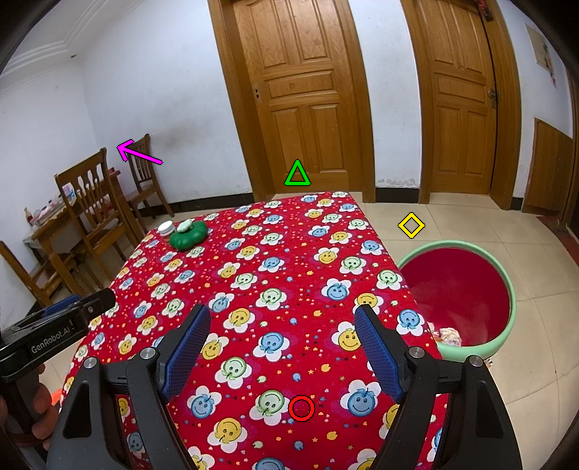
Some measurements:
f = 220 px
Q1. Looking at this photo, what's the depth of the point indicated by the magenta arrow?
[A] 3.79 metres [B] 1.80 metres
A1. [B] 1.80 metres

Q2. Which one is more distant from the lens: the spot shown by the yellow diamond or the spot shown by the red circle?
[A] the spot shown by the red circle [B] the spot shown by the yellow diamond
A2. [B] the spot shown by the yellow diamond

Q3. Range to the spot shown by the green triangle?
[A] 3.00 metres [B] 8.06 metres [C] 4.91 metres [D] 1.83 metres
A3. [D] 1.83 metres

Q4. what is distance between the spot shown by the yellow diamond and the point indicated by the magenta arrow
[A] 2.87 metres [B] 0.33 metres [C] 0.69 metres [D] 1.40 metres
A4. [A] 2.87 metres

